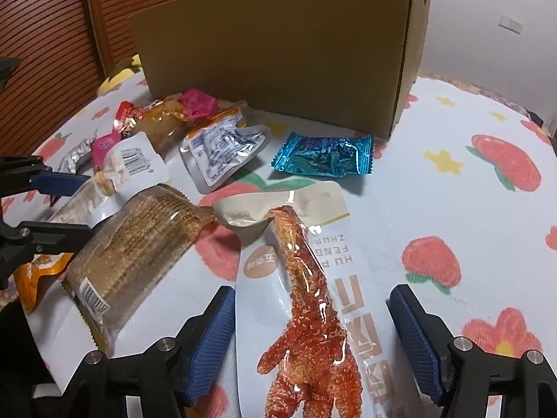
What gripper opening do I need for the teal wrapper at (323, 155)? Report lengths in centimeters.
Approximately 2.6 centimeters.
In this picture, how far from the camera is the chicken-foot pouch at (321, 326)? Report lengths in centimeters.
Approximately 9.8 centimeters.
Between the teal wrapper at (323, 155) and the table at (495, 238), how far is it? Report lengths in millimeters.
Approximately 123 millimeters.
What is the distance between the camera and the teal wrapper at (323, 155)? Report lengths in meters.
Approximately 0.167 meters.
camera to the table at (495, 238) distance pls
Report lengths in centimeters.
Approximately 14.1 centimeters.
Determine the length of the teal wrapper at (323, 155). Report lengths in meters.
Approximately 0.063 meters.
